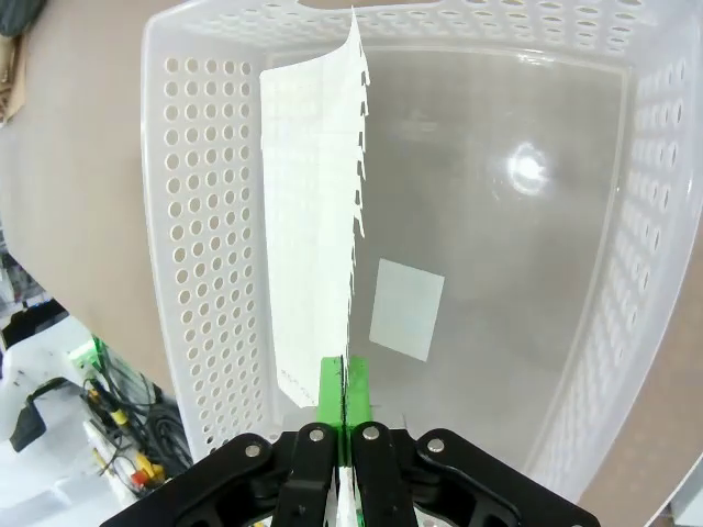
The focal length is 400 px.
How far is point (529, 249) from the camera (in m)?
0.16
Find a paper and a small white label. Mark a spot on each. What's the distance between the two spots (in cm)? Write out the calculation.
Paper: at (313, 220), depth: about 20.9 cm
Small white label: at (406, 311), depth: about 20.5 cm
Difference in the image plane: about 6.8 cm
Depth difference = 20.9 - 20.5 = 0.4 cm
Straight-line distance = sqrt(difference in the image plane^2 + depth difference^2) = sqrt(6.8^2 + 0.4^2) = 6.8 cm
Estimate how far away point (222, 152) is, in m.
0.20
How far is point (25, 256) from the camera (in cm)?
58.9
